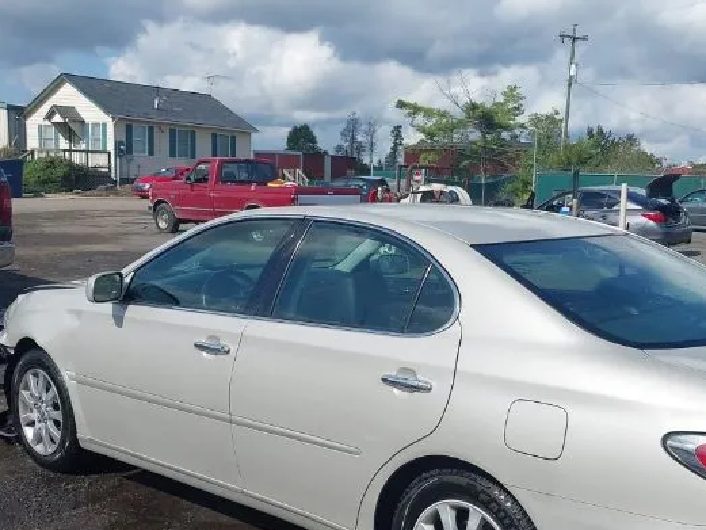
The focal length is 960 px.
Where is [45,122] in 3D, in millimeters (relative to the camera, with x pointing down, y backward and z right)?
(-7242, -51035, -15702)

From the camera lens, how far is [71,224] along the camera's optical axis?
1001 inches

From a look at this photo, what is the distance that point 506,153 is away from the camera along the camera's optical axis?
4700cm

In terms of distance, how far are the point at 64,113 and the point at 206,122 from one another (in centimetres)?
756

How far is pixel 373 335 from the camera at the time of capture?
11.6 feet

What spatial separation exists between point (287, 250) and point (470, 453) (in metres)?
1.42

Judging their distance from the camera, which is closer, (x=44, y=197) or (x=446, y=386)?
(x=446, y=386)

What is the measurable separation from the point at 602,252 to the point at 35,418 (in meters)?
3.15

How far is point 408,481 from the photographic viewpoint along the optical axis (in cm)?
337

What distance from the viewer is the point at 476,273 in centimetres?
343

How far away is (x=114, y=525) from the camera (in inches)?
177

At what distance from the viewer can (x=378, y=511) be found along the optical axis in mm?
3463

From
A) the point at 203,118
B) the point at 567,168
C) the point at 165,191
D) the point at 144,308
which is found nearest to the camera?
the point at 144,308

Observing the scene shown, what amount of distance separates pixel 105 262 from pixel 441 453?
1360cm

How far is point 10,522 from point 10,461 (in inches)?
36.7

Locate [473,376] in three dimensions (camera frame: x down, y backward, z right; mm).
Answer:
(369, -3147, 401)

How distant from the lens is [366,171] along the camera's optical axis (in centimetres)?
6552

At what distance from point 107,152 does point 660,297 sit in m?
47.6

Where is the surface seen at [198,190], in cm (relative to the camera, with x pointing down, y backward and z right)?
(-174, -2300, -361)

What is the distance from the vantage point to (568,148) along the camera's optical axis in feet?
141

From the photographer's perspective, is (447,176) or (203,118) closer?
(447,176)

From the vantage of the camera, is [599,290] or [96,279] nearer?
[599,290]

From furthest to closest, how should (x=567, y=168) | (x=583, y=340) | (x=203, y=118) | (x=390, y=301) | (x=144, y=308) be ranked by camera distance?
(x=203, y=118)
(x=567, y=168)
(x=144, y=308)
(x=390, y=301)
(x=583, y=340)
